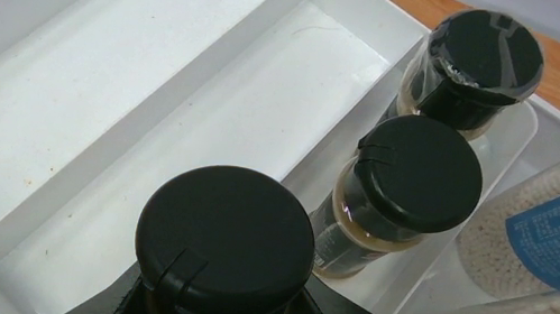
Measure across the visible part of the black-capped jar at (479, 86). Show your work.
Real span ≈ 3.9 cm
Opposite edges: (417, 54), (514, 104)
Span in the image = √((514 − 417)² + (104 − 54)²) = 109 px
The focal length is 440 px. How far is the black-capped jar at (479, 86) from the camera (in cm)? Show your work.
Depth = focal length × real span / span in the image = 440 × 3.9 / 109 = 15.7 cm
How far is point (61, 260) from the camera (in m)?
0.225
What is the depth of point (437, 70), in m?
0.155
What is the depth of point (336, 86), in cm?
27.0
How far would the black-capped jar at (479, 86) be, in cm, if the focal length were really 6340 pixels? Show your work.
Depth = focal length × real span / span in the image = 6340 × 3.9 / 109 = 226.8 cm
